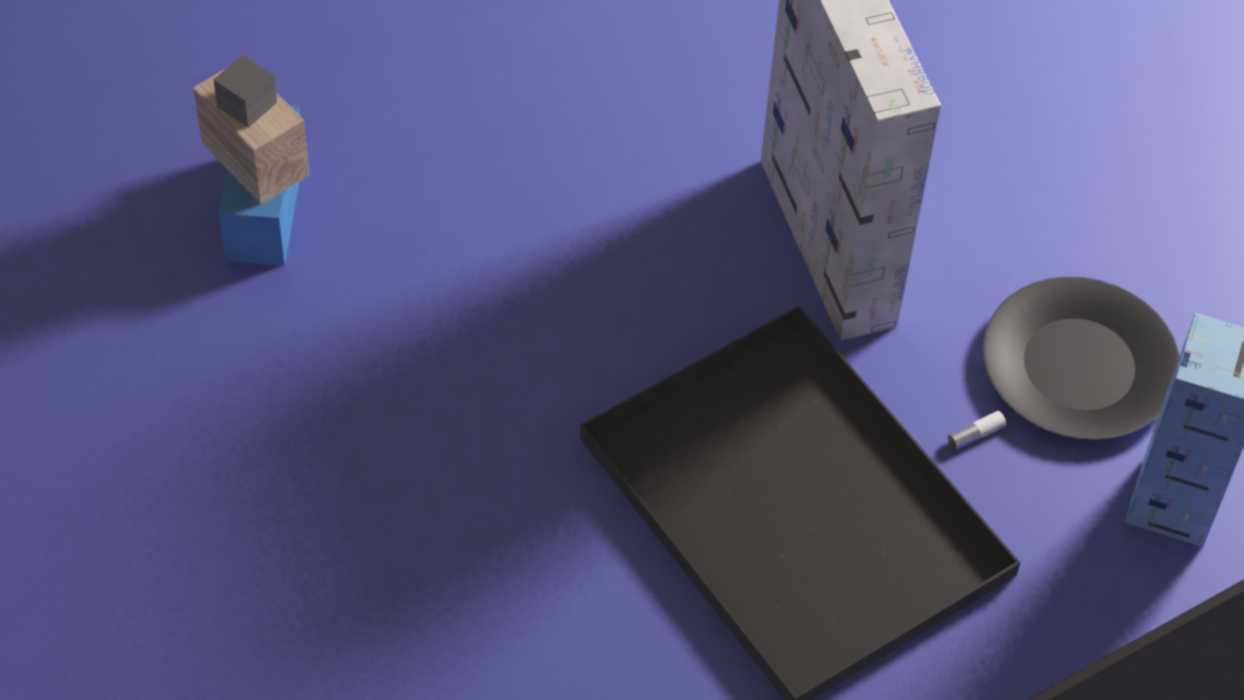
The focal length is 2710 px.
1. Could you estimate how far the plate at pixel (1080, 357) is from the camera? A rough figure will do. Tell me briefly.
Approximately 8 feet.
2. Tell me the distance from the camera to the tray at pixel (798, 505). A rough figure will do. Tell me briefly.
Looks like 7 feet.
3. How much distance separates the camera from the box at pixel (1194, 436)? A rough figure will do. Tell me briefly.
Around 7 feet.
4. I'd like the distance from the camera to the block at pixel (245, 90). A rough figure will do. Answer in a sentence.
I'd say 7 feet.
5. The point at (1134, 380): less than 5 feet from camera? (yes/no)
no
6. Let me know whether the point at (1031, 496) is farther from the camera than 5.1 feet. (yes/no)
yes
